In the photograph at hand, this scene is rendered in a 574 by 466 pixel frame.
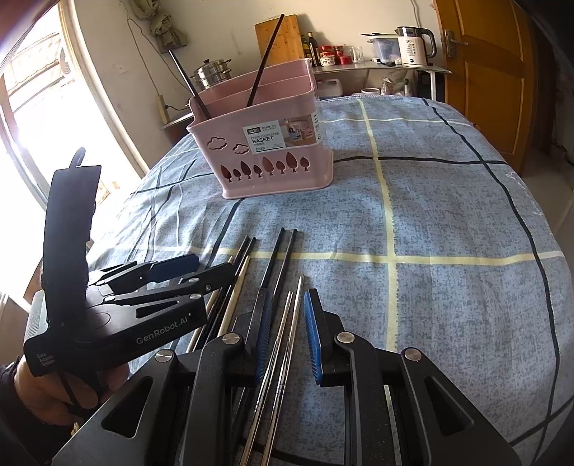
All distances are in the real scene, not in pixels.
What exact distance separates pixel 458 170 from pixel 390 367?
0.256 meters

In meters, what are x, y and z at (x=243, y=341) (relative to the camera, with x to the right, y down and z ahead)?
(-0.016, 0.039, 0.078)

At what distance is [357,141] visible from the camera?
0.289 meters

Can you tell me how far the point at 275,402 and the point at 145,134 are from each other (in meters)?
1.617

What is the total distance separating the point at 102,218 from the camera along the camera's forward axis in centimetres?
241.7

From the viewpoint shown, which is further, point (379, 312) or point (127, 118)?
point (127, 118)

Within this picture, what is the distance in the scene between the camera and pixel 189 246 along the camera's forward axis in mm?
236

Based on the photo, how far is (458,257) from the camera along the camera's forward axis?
0.138 meters

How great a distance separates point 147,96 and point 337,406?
5.759 feet

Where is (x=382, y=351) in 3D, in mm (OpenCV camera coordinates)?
(38, 43, 73)

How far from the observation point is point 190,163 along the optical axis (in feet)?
1.319

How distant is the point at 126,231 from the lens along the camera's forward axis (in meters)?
0.319

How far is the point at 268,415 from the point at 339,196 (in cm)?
20.5

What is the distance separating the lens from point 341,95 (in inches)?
46.82

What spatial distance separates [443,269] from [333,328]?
0.115m

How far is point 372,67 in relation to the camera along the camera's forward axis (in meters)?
0.794

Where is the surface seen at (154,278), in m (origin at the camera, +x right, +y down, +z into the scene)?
(-0.120, 0.035, 0.175)

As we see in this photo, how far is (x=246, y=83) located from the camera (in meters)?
0.235

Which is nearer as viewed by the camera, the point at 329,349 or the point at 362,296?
the point at 329,349

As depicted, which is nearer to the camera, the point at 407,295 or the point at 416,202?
the point at 407,295

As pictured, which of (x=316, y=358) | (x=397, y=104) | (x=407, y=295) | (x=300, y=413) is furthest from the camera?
(x=397, y=104)

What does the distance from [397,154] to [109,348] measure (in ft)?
1.090

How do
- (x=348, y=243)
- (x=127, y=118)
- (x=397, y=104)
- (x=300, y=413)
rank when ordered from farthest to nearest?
(x=127, y=118) → (x=397, y=104) → (x=348, y=243) → (x=300, y=413)
